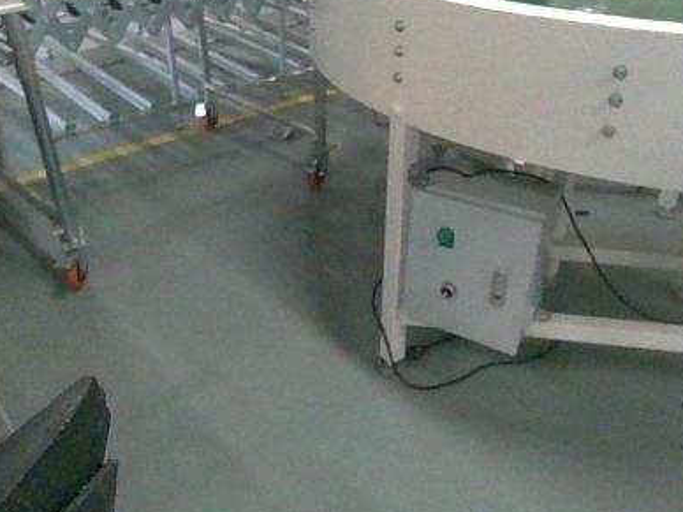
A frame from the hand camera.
- i need the depth for the control box located at (476, 266)
- 1.4 m
- For the control box located at (476, 266), is its width over 0.5 m? (Y/N)
- N
